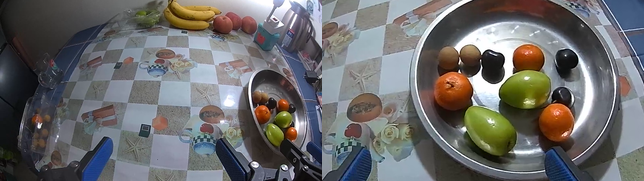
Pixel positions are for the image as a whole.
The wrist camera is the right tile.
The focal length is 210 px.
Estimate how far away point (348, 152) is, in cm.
22.1
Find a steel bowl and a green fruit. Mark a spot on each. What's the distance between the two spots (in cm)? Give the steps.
Steel bowl: pixel (512, 14), depth ~ 27.0 cm
Green fruit: pixel (489, 131), depth ~ 18.3 cm
Difference across the image ~ 14.8 cm
Depth difference = 27.0 - 18.3 = 8.7 cm
Straight-line distance = sqrt(difference across the image**2 + depth difference**2) = sqrt(14.8**2 + 8.7**2) = 17.2 cm
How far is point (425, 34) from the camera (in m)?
0.243
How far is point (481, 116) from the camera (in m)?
0.192
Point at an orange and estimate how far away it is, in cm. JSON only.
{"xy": [556, 122], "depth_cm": 17.7}
